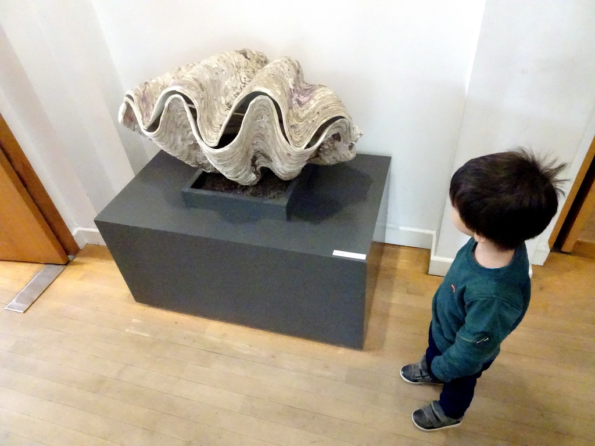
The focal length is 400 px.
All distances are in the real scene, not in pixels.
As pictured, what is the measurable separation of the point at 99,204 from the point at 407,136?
1.25 metres

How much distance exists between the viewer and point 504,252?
0.77 metres

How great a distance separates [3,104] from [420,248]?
5.41ft

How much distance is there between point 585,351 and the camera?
1.27m

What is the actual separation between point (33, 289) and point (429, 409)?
157 centimetres

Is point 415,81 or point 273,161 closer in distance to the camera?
point 273,161

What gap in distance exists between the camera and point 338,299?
3.83 ft

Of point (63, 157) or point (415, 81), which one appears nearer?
point (415, 81)

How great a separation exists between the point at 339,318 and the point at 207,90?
2.50 ft

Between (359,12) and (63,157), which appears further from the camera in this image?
(63,157)

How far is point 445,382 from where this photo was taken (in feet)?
3.39

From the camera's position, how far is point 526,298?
0.84 metres

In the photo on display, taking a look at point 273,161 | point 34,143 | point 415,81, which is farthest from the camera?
point 34,143

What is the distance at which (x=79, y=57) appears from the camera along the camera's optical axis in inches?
51.5

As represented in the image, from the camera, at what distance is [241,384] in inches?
49.8

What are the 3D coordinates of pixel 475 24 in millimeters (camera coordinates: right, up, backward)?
(491, 551, -1097)

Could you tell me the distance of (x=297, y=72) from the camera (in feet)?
3.78

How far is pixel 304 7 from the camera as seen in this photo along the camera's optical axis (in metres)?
1.19

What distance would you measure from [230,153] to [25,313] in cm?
119

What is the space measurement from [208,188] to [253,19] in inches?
21.8

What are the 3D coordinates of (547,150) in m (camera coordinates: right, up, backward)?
(0.71, 0.21, -1.12)

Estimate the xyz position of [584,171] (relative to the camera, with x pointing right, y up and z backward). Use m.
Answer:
(0.97, 0.18, -1.34)

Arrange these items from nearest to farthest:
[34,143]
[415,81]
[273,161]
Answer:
[273,161]
[415,81]
[34,143]
